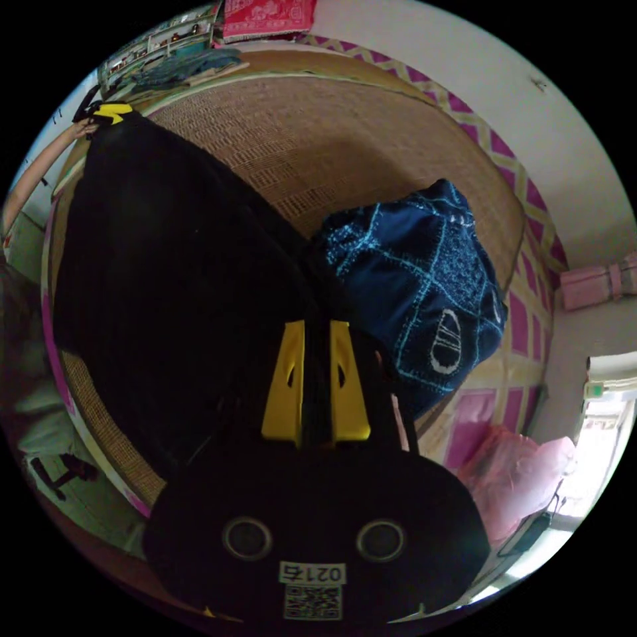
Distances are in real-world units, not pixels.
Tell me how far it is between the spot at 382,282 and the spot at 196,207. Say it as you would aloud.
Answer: Twenty-seven centimetres.
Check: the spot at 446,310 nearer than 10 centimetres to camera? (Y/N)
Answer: N.
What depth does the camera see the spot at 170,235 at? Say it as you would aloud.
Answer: Eighteen centimetres.
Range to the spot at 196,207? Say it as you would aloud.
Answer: Twenty centimetres.
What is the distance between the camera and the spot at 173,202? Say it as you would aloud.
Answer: Nineteen centimetres.
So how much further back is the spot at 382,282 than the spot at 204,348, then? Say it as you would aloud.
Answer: Four centimetres.
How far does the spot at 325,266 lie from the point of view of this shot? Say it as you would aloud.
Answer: Twenty-two centimetres.
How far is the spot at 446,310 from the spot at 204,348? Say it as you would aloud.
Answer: Thirty-two centimetres.
